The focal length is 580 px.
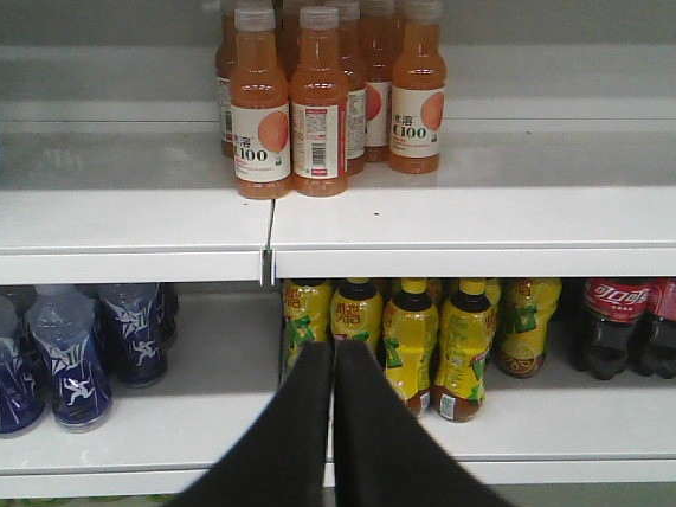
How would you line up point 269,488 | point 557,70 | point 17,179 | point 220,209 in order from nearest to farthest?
point 269,488
point 220,209
point 17,179
point 557,70

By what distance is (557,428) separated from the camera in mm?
759

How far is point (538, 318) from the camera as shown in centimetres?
78.5

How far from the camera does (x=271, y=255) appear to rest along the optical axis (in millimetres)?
564

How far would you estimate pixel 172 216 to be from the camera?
2.020ft

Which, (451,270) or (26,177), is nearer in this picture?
(451,270)

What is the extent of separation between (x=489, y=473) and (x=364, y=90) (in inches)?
18.79

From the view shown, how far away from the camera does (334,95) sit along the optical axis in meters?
0.611

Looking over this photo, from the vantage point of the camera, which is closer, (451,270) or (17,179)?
(451,270)

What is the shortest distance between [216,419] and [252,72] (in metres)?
0.443

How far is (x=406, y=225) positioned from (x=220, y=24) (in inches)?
16.04

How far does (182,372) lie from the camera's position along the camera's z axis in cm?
84.3

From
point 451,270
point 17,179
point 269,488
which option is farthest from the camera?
point 17,179

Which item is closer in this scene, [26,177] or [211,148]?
[26,177]

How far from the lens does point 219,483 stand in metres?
0.070

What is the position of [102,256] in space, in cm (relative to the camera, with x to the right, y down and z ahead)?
(-22.0, 0.3, 55.0)

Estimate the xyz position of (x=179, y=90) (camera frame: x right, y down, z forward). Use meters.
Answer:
(-0.223, -0.230, 0.823)

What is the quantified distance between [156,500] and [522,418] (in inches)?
23.11

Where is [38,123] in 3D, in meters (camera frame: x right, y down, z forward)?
(-0.424, -0.184, 0.829)

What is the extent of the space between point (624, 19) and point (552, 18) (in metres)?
0.099

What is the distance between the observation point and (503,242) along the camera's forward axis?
22.65 inches

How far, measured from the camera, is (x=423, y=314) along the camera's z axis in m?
0.690

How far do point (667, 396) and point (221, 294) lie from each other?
687mm
